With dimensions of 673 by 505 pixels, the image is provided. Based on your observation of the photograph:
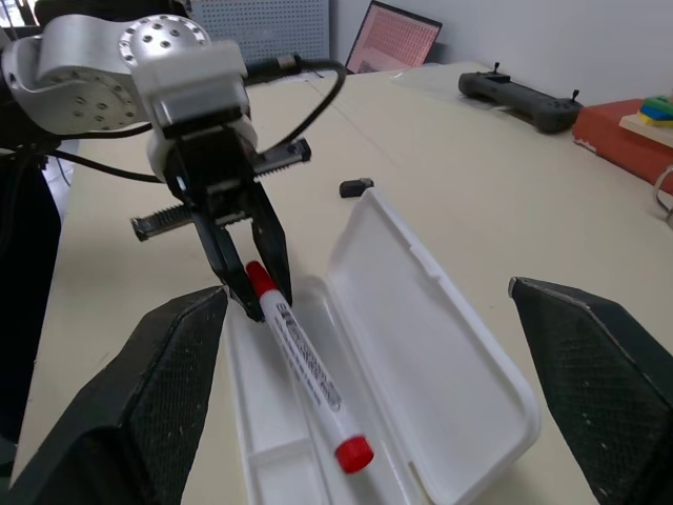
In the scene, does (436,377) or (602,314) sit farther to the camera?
(436,377)

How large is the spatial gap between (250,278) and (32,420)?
0.179m

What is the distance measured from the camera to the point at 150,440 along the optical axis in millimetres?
61

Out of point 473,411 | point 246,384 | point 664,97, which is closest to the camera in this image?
point 473,411

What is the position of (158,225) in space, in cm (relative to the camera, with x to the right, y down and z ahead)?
(-10.5, -1.7, 24.9)

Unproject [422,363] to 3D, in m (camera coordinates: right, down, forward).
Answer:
(0.053, 0.064, 0.240)

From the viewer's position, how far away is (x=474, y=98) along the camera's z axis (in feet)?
2.489

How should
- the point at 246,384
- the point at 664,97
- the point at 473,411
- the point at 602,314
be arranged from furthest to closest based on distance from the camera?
the point at 664,97 → the point at 246,384 → the point at 473,411 → the point at 602,314

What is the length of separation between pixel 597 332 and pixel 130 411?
75 millimetres

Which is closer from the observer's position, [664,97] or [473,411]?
[473,411]

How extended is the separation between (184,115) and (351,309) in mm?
182

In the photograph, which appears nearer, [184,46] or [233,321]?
[184,46]

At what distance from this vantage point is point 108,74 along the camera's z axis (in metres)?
0.241

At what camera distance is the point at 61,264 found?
37.4cm

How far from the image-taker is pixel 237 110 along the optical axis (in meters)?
0.214

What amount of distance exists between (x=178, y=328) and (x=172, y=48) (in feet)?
0.717

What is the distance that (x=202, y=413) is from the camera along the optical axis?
82mm

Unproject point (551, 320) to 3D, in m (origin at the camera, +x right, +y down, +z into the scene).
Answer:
(0.045, 0.014, 0.084)

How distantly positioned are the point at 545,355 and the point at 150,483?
78 mm

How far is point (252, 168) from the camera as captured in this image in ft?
0.821

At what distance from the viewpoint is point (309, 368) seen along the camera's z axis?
20.3cm

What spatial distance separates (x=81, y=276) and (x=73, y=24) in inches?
8.27

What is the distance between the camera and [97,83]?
0.246m
